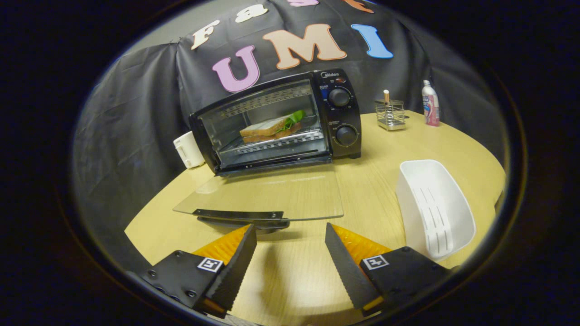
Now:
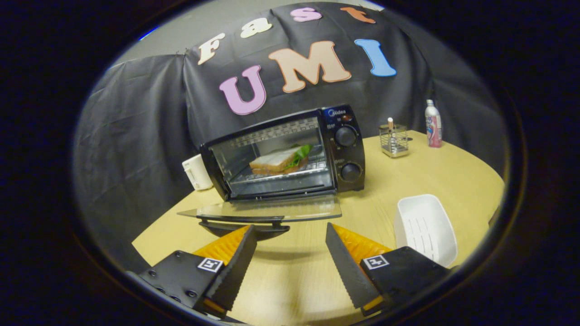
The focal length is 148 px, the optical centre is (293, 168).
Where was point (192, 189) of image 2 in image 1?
[184, 168]
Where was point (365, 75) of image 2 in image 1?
[361, 56]
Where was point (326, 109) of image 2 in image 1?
[318, 71]
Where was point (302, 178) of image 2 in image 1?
[295, 146]
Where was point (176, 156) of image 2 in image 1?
[167, 137]
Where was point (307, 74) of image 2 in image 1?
[302, 52]
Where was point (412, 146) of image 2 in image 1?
[409, 122]
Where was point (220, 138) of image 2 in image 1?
[210, 106]
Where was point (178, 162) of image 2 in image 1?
[170, 141]
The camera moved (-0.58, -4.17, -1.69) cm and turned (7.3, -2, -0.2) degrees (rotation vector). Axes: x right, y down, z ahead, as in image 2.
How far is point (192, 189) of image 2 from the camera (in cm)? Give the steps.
Match in image 1: (184, 168)
Lens distortion: too large to triangulate
Depth by eye ~ 78.7 cm
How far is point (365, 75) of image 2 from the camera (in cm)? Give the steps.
Match in image 1: (361, 56)
Lens distortion: too large to triangulate
Depth by eye ~ 51.9 cm
